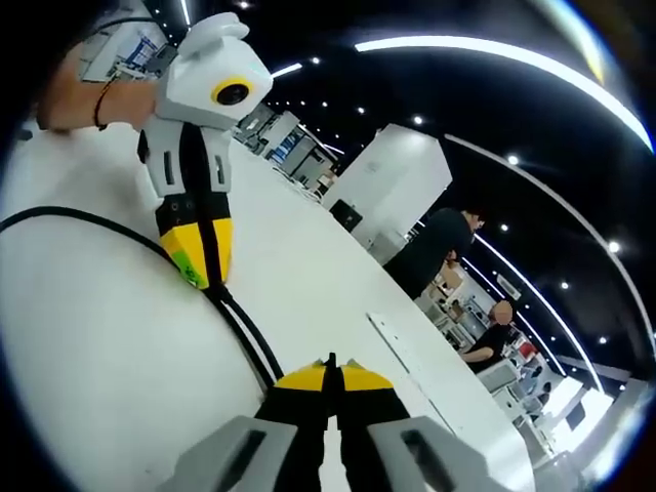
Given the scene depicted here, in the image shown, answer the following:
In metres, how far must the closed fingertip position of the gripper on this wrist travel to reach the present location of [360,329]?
0.17

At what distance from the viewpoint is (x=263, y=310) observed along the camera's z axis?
17.9 cm

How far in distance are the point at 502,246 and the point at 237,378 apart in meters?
5.00

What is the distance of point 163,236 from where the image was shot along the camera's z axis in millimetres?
111

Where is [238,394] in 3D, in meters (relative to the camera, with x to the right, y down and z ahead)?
(-0.052, 0.075, 0.097)

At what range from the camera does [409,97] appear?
7.216 feet

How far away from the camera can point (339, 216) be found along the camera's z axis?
263.9 cm

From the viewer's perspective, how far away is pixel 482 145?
6.338 feet

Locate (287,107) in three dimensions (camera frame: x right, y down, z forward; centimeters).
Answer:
(-118.6, -420.9, 472.1)

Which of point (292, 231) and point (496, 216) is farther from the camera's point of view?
point (496, 216)

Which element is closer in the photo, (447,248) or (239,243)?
(239,243)

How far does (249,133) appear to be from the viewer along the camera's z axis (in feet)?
15.70

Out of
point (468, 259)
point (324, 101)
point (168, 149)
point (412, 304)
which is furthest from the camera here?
point (468, 259)

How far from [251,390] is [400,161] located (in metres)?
2.96

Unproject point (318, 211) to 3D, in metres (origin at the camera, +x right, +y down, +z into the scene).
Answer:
(-0.057, -0.222, 0.956)

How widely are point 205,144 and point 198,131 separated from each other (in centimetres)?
1.2

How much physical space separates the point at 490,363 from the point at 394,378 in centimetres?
137.3

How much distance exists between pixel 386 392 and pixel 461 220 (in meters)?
1.57

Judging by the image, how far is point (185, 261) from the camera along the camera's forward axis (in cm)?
12.1

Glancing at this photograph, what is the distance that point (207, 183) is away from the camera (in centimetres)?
13.2

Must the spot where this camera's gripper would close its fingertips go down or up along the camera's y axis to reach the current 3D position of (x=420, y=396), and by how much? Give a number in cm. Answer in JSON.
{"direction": "down", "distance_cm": 12.8}

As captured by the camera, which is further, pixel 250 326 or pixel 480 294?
pixel 480 294

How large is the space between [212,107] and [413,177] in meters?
2.86

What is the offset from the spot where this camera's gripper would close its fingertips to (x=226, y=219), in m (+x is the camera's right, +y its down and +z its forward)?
(-0.090, -0.086, 0.019)

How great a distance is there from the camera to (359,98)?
2.97 meters

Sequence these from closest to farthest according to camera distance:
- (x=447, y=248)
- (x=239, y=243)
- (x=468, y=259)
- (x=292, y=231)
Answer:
(x=239, y=243), (x=292, y=231), (x=447, y=248), (x=468, y=259)

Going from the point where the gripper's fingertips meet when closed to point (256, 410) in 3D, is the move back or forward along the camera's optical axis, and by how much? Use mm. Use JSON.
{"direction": "back", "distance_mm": 32}
